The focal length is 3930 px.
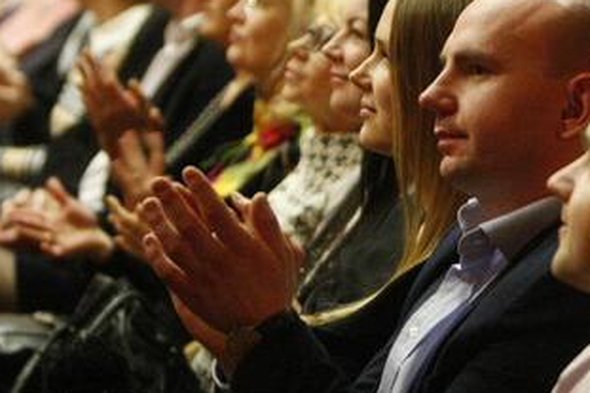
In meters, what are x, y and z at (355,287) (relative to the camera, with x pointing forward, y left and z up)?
(6.43, -0.10, -0.15)

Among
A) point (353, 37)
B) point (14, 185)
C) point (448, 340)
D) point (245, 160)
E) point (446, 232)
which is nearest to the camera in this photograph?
point (448, 340)

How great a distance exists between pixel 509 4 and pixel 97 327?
2509 mm

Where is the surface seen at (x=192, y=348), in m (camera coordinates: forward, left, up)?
(7.71, 0.20, -0.30)

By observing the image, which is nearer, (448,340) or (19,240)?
(448,340)

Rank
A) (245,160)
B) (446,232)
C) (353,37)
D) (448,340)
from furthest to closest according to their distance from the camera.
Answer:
(245,160) → (353,37) → (446,232) → (448,340)

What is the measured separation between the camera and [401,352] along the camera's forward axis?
16.6 ft

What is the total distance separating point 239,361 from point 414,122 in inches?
42.9

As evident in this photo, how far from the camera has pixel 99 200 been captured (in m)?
9.45

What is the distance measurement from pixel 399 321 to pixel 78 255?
3.41 meters

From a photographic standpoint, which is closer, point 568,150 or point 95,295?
point 568,150

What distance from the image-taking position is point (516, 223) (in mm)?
4797

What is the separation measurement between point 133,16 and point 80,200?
58.6 inches

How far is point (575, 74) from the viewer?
4.94 meters

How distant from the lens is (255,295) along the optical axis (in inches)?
183

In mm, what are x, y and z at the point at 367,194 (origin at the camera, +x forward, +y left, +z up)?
(6656, -122, 3)

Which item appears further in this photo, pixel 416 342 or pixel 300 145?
pixel 300 145

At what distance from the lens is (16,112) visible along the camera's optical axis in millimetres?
11422

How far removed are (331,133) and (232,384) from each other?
105 inches

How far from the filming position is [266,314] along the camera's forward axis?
4654 millimetres

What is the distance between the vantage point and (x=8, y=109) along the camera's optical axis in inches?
448

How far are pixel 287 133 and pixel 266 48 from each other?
27 centimetres

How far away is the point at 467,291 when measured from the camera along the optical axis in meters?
5.00
